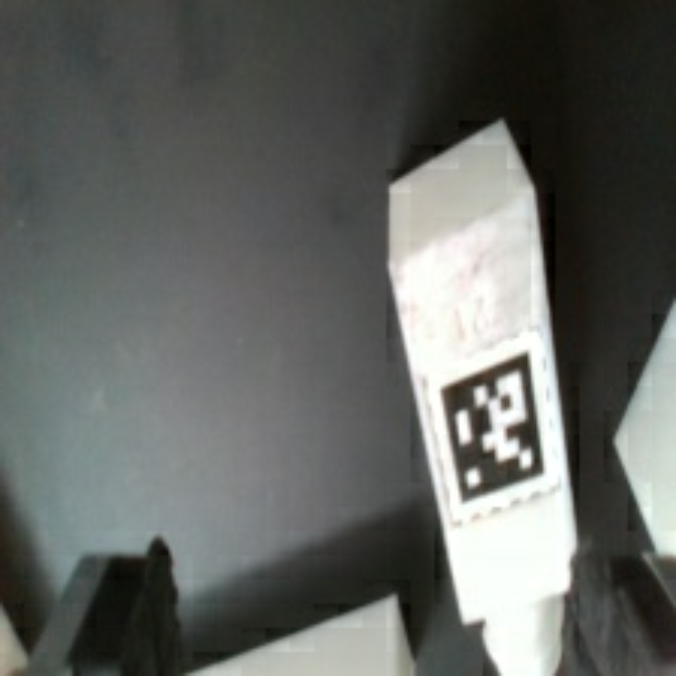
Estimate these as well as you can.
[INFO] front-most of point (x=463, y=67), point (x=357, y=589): Point (x=463, y=67)
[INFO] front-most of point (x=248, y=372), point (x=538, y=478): Point (x=538, y=478)
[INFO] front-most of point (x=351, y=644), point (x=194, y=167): Point (x=194, y=167)
